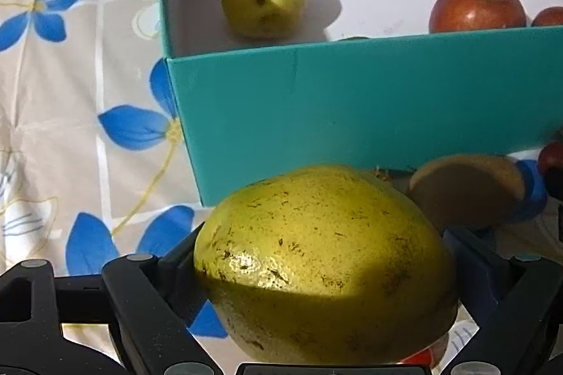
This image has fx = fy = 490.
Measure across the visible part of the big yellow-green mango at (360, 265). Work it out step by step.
Physical size ≈ 6.3 cm
Edges: (194, 265), (454, 265)
Size in the image = 454 - 194 = 260 px
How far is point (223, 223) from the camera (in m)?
0.112
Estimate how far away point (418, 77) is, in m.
0.211
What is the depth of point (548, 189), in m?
0.268
